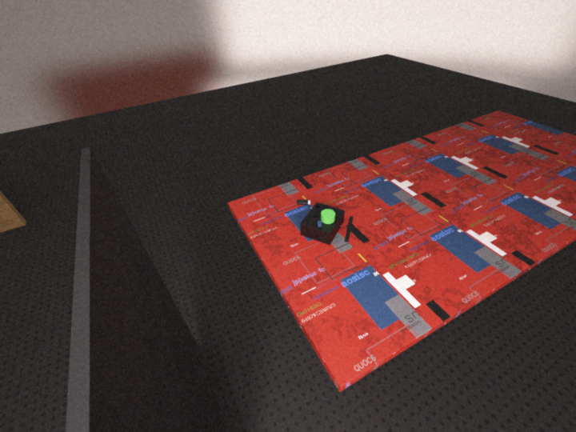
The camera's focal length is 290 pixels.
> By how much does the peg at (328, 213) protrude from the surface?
22 mm
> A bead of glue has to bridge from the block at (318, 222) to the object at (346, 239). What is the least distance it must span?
14 mm
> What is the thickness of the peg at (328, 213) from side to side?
40 mm
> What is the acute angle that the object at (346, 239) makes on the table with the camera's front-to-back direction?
19°
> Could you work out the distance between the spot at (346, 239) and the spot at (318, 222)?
100 mm
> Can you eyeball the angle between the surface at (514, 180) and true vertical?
90°
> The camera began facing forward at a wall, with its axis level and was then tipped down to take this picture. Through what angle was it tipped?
41°
